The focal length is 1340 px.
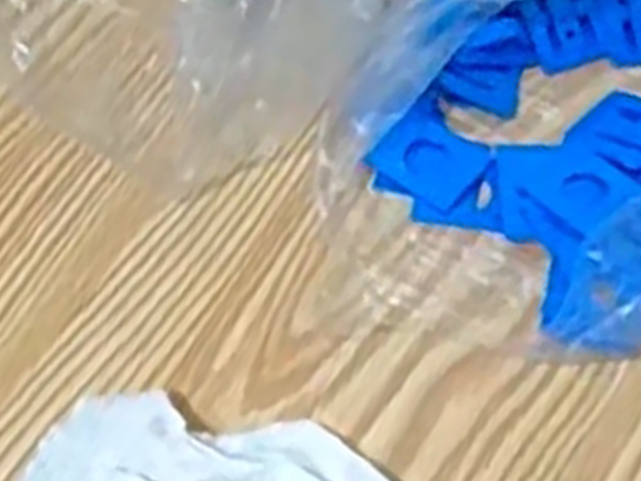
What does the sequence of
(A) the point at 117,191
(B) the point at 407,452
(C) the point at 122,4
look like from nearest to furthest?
(B) the point at 407,452 < (A) the point at 117,191 < (C) the point at 122,4

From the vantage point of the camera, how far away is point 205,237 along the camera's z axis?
0.52 m

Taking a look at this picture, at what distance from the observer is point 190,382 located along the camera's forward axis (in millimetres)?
481

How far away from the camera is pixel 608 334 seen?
18.77 inches

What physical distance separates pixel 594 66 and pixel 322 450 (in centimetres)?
21.2

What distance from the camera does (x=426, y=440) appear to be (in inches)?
18.43

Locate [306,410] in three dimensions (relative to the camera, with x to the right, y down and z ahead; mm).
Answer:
(-5, 60, 476)

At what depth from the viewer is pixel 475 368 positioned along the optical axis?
0.48 metres

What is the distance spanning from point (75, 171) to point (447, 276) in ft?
0.50

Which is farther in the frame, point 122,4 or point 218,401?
point 122,4

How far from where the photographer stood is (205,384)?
0.48m

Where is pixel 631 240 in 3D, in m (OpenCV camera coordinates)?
(0.110, 0.000, 0.487)

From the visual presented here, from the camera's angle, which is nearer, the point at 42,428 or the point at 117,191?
the point at 42,428

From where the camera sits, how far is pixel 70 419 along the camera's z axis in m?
0.46

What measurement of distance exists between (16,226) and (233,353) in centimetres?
10.3

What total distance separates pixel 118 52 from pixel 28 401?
165 mm

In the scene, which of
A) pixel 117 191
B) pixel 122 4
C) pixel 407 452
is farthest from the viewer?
pixel 122 4

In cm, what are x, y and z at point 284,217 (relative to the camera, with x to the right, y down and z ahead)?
(-1.4, -0.9, 51.8)

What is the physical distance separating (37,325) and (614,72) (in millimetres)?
256

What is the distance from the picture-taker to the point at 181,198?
1.724 feet

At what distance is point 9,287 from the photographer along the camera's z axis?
1.653ft

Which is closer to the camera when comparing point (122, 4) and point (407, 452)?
point (407, 452)

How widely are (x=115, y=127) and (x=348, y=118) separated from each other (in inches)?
3.83
